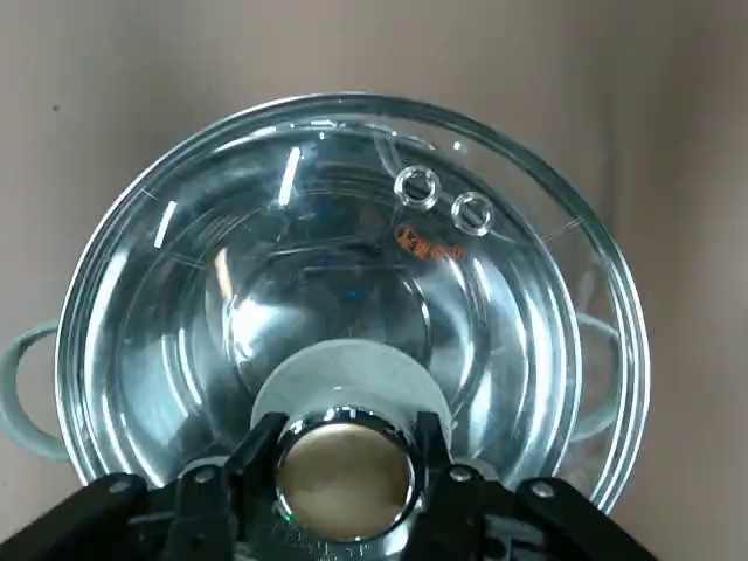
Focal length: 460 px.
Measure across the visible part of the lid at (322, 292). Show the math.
Real size ≈ 23.4 cm
Edge pixels: (74, 279), (639, 309)
Size in the image = √((639 − 74)² + (309 − 279)²) = 566 px
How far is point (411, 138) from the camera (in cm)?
20.6
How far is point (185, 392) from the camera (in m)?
0.238
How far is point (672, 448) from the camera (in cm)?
38.7
